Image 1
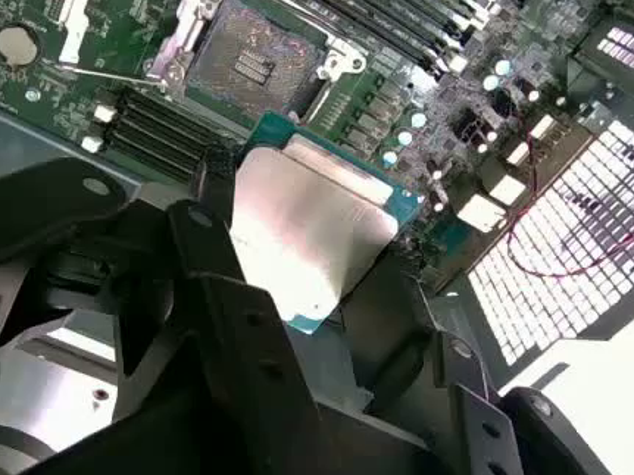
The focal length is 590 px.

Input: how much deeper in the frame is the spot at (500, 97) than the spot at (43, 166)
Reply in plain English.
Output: Taking the spot at (43, 166) as the reference, the spot at (500, 97) is farther away by 23.1 centimeters.
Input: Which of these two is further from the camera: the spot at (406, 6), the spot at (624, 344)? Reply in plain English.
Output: Between the spot at (406, 6) and the spot at (624, 344), the more distant from the lens is the spot at (406, 6).
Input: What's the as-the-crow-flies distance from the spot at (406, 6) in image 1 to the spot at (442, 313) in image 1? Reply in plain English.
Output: The distance from the spot at (406, 6) in image 1 to the spot at (442, 313) in image 1 is 16.3 centimeters.
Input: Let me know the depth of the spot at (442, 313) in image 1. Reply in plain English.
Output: The distance between the lens and the spot at (442, 313) in image 1 is 33.2 centimeters.
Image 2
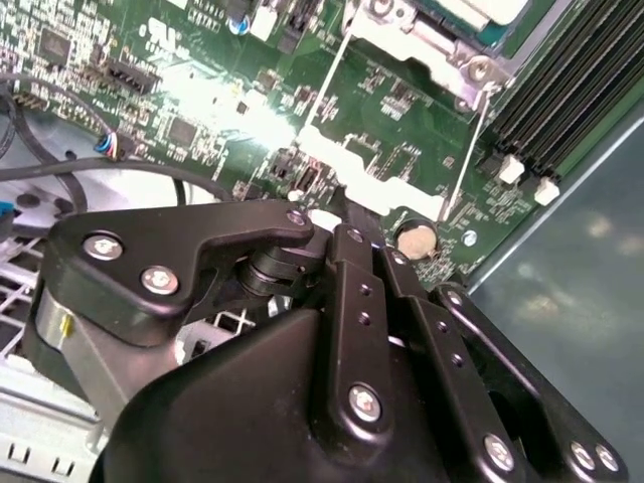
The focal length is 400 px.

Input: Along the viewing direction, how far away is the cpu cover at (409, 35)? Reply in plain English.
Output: In camera coordinates, the cpu cover at (409, 35) has a depth of 15.2 centimeters.
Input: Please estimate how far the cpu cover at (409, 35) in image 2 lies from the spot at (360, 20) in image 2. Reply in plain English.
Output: The distance of the cpu cover at (409, 35) in image 2 from the spot at (360, 20) in image 2 is about 1.9 centimeters.
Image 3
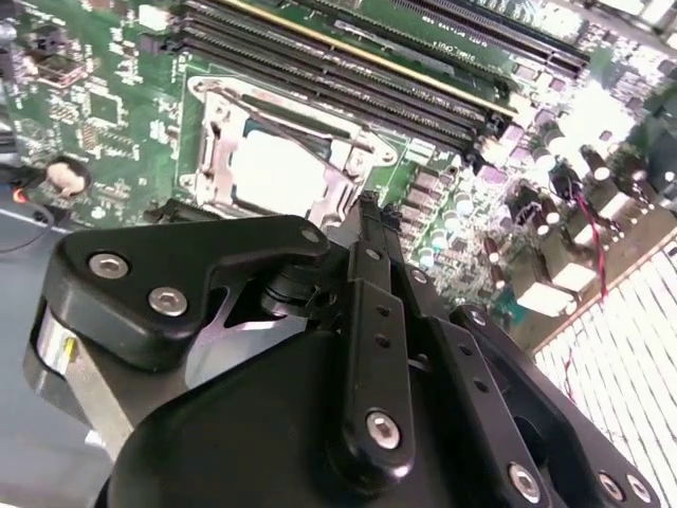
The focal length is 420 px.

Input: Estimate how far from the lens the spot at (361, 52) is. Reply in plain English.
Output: The distance between the lens and the spot at (361, 52) is 14.2 centimeters.
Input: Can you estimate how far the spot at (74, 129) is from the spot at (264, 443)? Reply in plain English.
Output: Measured point to point, the spot at (264, 443) and the spot at (74, 129) are 22.1 centimeters apart.
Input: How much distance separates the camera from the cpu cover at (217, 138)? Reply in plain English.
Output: The z-distance from the camera to the cpu cover at (217, 138) is 20.4 centimeters.
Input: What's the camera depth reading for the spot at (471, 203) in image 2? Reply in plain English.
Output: From the lens, the spot at (471, 203) in image 2 is about 19.4 centimeters away.
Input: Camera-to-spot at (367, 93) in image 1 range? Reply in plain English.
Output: Measured from the camera, the spot at (367, 93) in image 1 is 32.7 centimeters away.
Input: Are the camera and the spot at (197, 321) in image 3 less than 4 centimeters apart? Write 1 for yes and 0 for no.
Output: 0
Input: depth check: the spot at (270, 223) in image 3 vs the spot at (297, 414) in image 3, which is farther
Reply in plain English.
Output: Ranking the spot at (270, 223) in image 3 and the spot at (297, 414) in image 3 by depth, the farther comes out as the spot at (270, 223) in image 3.
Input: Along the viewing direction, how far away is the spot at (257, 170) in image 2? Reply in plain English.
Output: Along the camera's viewing axis, the spot at (257, 170) in image 2 is 18.8 centimeters out.
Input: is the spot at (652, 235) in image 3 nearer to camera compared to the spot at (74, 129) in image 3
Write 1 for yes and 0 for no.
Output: 1
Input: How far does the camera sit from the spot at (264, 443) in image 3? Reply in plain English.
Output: The distance between the lens and the spot at (264, 443) in image 3 is 6.0 centimeters.
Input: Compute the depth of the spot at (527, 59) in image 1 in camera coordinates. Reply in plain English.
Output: The spot at (527, 59) in image 1 is at a depth of 32.4 centimeters.
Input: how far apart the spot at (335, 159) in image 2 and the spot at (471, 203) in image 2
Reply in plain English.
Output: The real-world distance between the spot at (335, 159) in image 2 and the spot at (471, 203) in image 2 is approximately 9.0 centimeters.
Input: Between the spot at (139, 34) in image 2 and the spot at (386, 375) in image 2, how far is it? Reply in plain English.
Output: The distance of the spot at (386, 375) in image 2 from the spot at (139, 34) in image 2 is about 16.2 centimeters.
